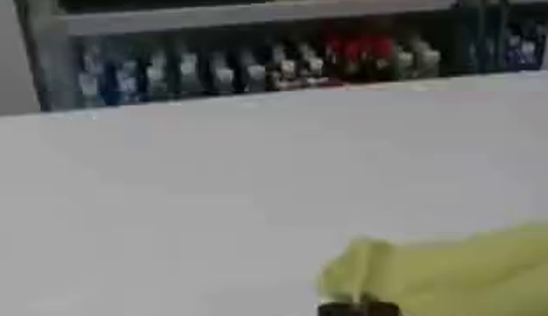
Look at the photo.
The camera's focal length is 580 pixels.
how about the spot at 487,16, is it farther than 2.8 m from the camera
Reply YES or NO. NO
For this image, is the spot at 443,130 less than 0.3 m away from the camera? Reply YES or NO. NO
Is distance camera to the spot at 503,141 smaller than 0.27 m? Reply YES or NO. NO
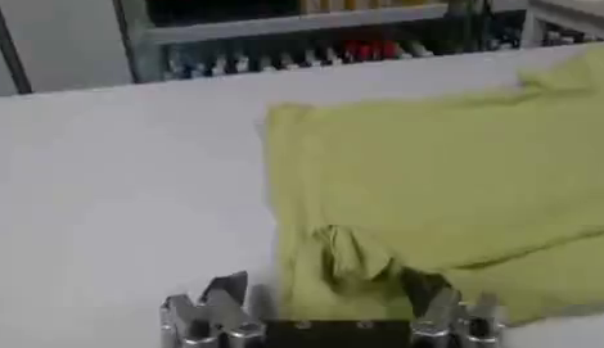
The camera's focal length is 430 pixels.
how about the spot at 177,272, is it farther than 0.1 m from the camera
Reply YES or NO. YES
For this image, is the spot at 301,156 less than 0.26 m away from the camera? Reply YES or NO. NO
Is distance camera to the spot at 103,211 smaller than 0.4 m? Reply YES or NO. YES
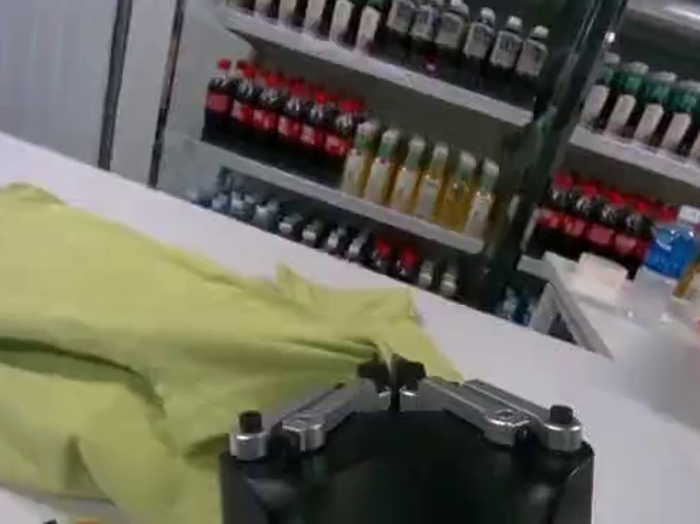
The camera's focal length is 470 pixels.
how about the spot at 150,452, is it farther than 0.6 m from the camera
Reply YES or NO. NO
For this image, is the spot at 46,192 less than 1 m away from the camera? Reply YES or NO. YES
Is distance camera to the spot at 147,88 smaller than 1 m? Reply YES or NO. NO
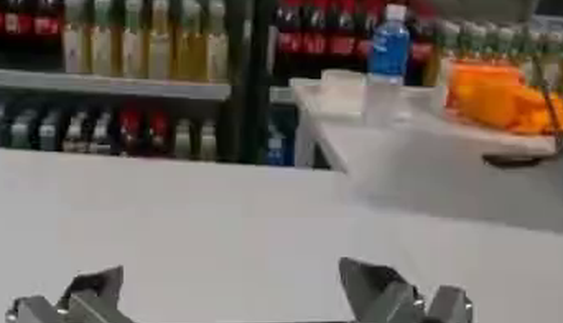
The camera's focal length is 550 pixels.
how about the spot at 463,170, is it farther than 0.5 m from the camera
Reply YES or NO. YES
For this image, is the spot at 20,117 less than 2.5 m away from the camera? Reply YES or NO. YES
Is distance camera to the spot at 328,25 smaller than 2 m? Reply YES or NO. YES
